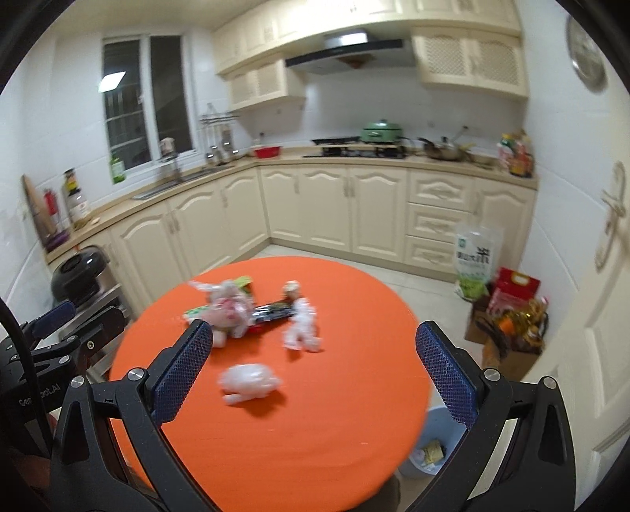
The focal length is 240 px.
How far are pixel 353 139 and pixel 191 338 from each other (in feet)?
5.731

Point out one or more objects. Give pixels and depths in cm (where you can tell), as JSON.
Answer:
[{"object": "light blue bin", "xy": [431, 444]}, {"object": "dark wrapper", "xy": [274, 310], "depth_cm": 40.3}]

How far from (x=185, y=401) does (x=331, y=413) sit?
0.664 feet

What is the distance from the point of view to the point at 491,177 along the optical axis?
104.1cm

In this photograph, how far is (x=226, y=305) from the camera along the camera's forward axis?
340 millimetres

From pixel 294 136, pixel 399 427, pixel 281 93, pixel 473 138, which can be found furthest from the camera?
pixel 294 136

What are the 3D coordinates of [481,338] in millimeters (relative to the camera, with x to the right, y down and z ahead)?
(875, 436, 981)

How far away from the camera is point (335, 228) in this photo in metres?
1.765

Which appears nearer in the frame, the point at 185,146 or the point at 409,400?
the point at 409,400

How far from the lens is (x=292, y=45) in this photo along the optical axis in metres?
1.392

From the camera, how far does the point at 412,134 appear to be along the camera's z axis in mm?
1619

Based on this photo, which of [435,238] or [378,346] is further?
[435,238]

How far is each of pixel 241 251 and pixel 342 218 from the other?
0.844 metres

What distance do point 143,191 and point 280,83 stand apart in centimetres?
140.8

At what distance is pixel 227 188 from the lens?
166.0 centimetres

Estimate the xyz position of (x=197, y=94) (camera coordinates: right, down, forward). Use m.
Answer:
(-1.072, -1.486, 1.719)

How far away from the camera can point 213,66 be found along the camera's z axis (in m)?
1.730

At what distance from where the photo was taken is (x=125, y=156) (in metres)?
1.393
